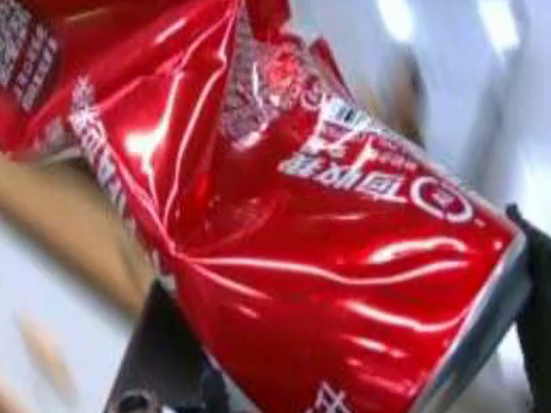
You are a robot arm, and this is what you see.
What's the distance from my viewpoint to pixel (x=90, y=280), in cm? 100.7
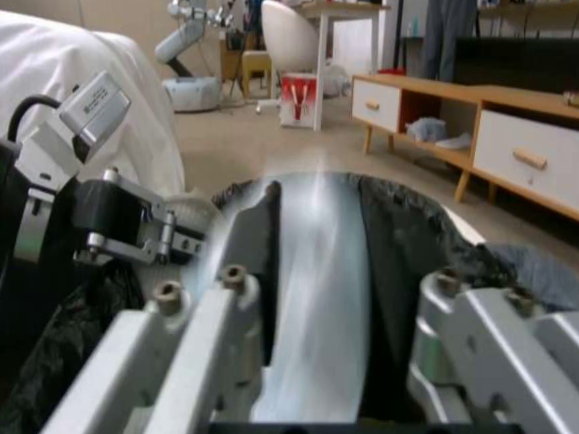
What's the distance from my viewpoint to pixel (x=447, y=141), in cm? 152.6
